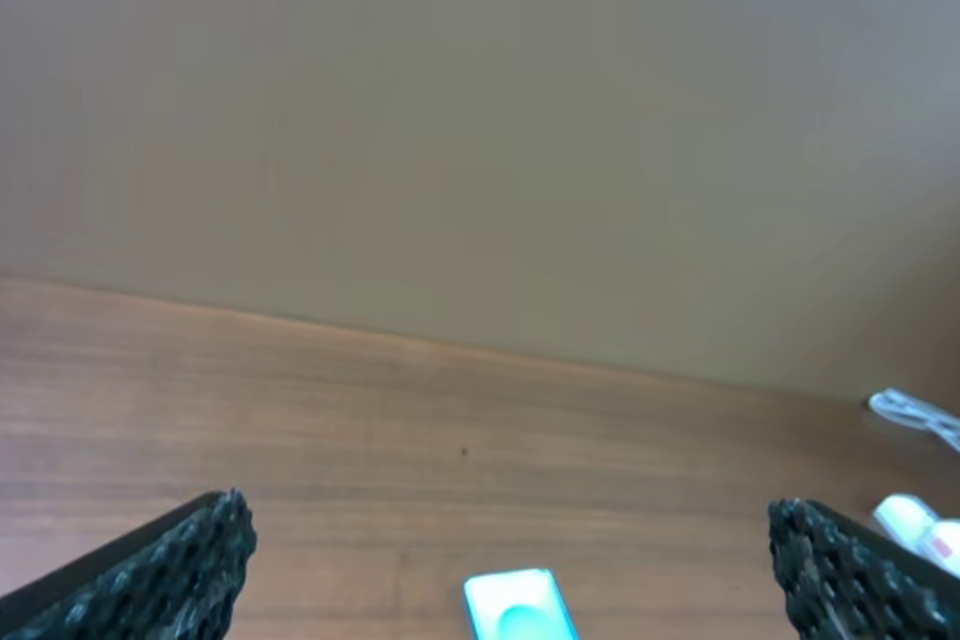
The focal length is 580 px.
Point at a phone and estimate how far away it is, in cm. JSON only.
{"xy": [516, 607], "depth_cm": 39.4}
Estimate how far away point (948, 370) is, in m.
0.836
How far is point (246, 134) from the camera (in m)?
0.505
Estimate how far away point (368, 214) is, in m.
0.564
